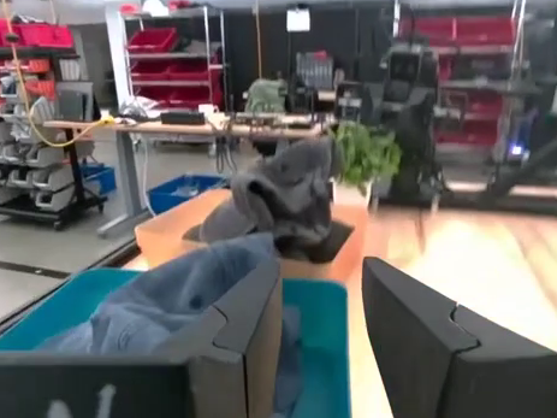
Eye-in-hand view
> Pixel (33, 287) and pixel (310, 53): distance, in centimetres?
approximately 365.3 centimetres
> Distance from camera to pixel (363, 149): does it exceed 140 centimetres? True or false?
false
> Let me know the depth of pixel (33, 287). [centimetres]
approximately 217.1 centimetres
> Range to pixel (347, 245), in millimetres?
approximately 447 millimetres
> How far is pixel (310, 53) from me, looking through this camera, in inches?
approximately 176.7 inches
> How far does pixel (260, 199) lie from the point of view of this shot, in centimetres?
approximately 37.0 centimetres
